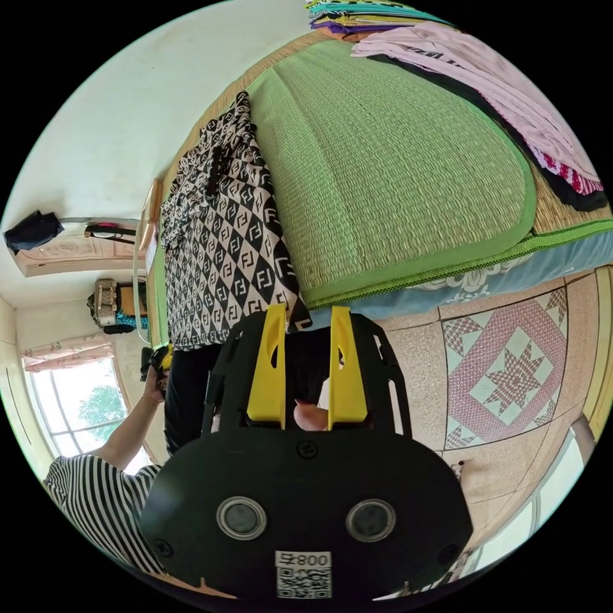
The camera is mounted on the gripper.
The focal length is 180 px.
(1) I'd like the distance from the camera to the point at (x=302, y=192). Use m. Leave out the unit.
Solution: 0.138
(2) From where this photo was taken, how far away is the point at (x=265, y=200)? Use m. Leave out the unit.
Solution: 0.142
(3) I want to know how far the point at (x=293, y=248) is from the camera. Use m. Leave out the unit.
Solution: 0.146
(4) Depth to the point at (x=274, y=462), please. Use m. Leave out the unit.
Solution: 0.041
